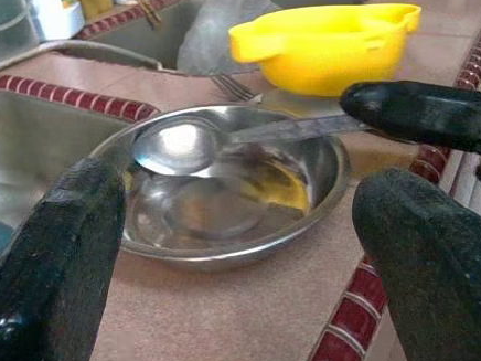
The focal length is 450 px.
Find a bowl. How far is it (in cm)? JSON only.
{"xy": [317, 50], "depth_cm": 28.6}
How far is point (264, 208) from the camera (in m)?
0.252
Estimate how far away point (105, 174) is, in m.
0.095
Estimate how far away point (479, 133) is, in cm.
20.6
